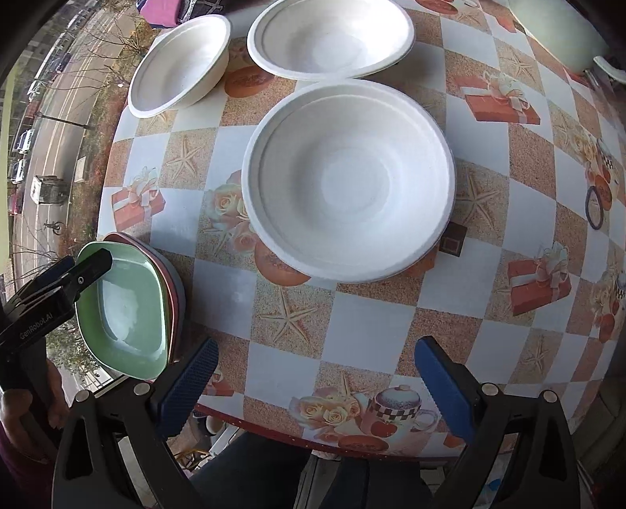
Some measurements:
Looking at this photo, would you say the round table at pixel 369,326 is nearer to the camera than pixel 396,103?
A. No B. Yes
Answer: A.
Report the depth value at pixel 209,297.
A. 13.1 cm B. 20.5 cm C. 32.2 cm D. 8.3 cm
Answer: B.
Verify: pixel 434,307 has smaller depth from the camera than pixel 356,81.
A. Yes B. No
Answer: B.
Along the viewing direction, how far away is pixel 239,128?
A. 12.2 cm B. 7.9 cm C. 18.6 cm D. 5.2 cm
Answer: C.
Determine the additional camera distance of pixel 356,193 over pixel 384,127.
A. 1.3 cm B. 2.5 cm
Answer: B.
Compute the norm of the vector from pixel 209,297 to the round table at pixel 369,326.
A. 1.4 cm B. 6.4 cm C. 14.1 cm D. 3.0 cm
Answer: C.
